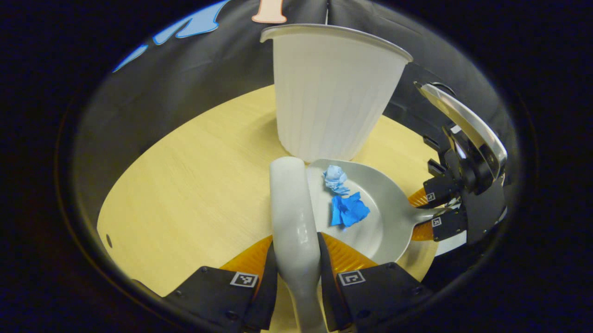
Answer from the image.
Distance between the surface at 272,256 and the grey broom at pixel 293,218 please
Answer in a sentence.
The distance separating the surface at 272,256 and the grey broom at pixel 293,218 is roughly 4.0 centimeters.
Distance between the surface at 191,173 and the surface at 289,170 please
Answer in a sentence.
The distance separating the surface at 191,173 and the surface at 289,170 is roughly 27.4 centimeters.
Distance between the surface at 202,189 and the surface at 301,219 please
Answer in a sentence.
The distance separating the surface at 202,189 and the surface at 301,219 is roughly 24.8 centimeters.
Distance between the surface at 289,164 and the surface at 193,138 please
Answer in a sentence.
The distance separating the surface at 289,164 and the surface at 193,138 is roughly 37.1 centimeters.
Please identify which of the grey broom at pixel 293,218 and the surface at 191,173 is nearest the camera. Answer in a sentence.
Of the grey broom at pixel 293,218 and the surface at 191,173, nearest the camera position is the grey broom at pixel 293,218.
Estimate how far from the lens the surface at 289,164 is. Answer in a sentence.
From the lens, the surface at 289,164 is about 15.0 centimeters away.
